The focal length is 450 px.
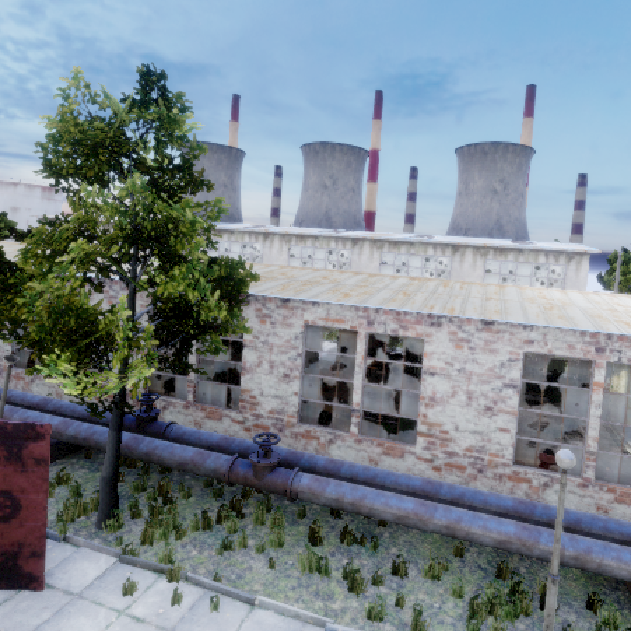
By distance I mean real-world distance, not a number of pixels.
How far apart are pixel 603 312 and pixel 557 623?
27.0 feet

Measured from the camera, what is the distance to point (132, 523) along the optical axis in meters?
11.0

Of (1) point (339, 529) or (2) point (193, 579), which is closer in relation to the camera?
(2) point (193, 579)

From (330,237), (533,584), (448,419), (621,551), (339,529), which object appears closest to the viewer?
(621,551)

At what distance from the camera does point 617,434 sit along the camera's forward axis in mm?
17564

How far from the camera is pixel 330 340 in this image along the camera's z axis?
3338 centimetres

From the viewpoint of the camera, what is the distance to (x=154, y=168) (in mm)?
9514

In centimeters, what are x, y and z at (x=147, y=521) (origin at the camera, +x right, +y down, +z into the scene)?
(-363, 447, 1064)

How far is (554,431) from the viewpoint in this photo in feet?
57.4

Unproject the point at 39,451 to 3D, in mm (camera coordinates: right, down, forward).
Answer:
(-4744, 2314, 8458)

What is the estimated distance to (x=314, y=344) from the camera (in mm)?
17041

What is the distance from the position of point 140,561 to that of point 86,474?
14.7ft

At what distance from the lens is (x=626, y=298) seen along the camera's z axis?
14819 millimetres

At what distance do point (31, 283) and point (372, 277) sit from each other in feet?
37.6

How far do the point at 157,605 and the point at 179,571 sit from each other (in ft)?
1.94

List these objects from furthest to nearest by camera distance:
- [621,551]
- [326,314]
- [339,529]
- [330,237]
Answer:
[330,237] > [326,314] > [339,529] > [621,551]

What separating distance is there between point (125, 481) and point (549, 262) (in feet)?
96.2

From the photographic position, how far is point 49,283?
1031 cm

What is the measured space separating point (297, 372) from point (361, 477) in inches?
157

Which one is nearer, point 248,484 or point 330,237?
point 248,484

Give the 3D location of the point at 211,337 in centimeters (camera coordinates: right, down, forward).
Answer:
(-249, 51, 1133)

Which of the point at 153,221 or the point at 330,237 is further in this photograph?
the point at 330,237

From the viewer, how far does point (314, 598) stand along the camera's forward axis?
8884 mm
